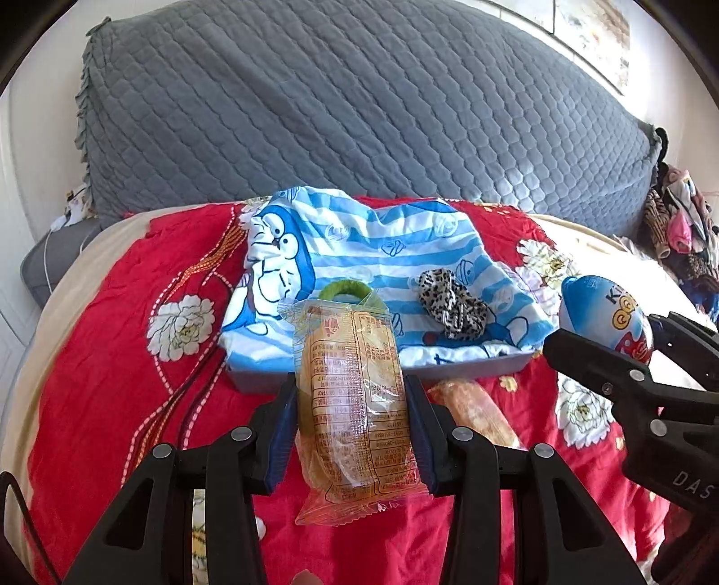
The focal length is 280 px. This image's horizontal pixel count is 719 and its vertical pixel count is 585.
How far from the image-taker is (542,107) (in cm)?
47.2

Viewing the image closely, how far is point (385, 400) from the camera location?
0.10 m

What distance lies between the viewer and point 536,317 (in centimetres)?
23.5

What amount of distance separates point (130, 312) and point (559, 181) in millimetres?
1035

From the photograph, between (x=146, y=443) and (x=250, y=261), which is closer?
(x=146, y=443)

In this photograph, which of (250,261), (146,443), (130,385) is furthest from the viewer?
(250,261)

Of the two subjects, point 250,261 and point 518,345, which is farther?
point 250,261

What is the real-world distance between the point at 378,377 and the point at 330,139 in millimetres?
554

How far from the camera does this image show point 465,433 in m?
0.08

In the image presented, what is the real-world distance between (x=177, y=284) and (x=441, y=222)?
0.36m

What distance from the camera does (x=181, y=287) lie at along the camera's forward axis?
0.30 meters

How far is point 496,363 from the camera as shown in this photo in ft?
0.80

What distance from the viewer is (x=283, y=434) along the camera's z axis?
0.274ft

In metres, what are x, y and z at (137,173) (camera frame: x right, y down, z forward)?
(-0.508, -0.315, 0.439)

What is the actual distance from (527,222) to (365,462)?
588 mm

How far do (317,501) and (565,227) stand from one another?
0.84m

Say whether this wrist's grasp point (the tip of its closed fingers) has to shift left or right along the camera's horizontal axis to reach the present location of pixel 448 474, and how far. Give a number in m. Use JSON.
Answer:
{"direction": "right", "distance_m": 0.027}

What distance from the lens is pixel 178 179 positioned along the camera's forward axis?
0.48m

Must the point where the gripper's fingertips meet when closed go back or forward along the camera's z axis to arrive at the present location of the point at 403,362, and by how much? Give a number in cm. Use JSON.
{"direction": "forward", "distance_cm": 10.0}

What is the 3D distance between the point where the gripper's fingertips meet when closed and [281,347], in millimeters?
116

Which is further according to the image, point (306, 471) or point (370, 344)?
point (370, 344)

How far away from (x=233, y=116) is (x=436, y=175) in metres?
0.47

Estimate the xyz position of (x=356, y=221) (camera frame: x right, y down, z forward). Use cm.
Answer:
(0.1, -11.6, 36.0)

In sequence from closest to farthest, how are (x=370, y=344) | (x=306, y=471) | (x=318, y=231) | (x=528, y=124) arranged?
(x=306, y=471) → (x=370, y=344) → (x=318, y=231) → (x=528, y=124)

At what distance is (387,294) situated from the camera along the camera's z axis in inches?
13.08

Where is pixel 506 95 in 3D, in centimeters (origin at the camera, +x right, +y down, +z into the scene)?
(37.4, -52.7, 45.9)

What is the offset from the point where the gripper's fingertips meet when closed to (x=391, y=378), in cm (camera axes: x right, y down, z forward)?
(1.4, -0.7, -2.3)
